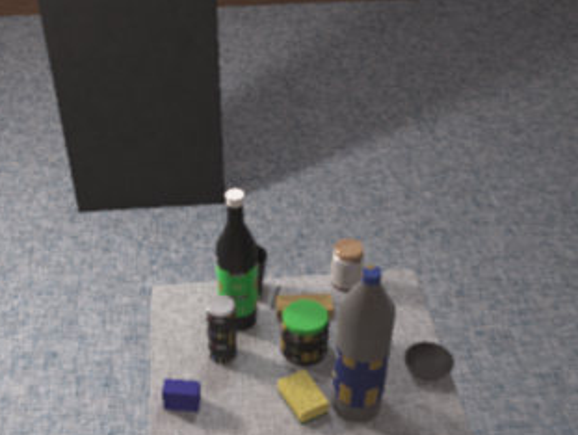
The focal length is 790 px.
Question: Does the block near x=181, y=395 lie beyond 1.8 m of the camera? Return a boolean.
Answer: False

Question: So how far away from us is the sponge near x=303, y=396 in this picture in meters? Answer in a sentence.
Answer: Along the camera's viewing axis, the sponge near x=303, y=396 is 1.36 m out.

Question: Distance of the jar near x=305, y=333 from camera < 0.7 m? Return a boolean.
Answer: False

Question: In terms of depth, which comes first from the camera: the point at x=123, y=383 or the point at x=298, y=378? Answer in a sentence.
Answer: Weighing the point at x=123, y=383 against the point at x=298, y=378 for camera distance, the nearer is the point at x=298, y=378.

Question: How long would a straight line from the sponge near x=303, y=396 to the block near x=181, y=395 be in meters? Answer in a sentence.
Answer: The real-world distance between the sponge near x=303, y=396 and the block near x=181, y=395 is approximately 0.21 m.

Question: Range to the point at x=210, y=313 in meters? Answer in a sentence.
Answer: In camera coordinates, the point at x=210, y=313 has a depth of 1.37 m.

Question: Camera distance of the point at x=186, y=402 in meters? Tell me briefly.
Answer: The depth of the point at x=186, y=402 is 1.35 m.

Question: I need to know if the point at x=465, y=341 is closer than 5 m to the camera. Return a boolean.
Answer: True

